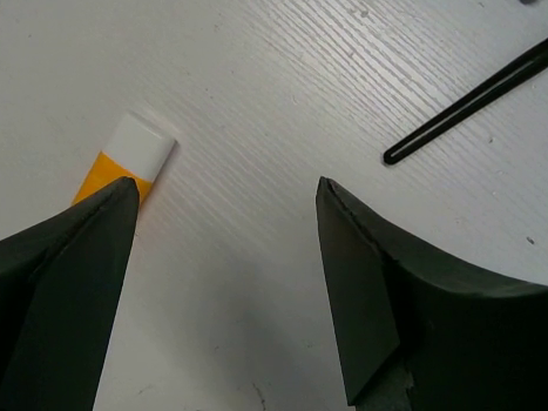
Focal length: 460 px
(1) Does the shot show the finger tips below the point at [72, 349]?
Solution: no
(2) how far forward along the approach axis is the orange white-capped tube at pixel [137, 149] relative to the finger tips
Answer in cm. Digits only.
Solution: 7
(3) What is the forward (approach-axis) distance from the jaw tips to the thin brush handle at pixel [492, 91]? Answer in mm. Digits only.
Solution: 76
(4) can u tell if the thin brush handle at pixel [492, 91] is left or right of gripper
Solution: right
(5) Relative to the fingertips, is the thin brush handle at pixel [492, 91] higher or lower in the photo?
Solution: higher
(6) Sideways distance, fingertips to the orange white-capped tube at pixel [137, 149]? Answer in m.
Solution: left: 0.05
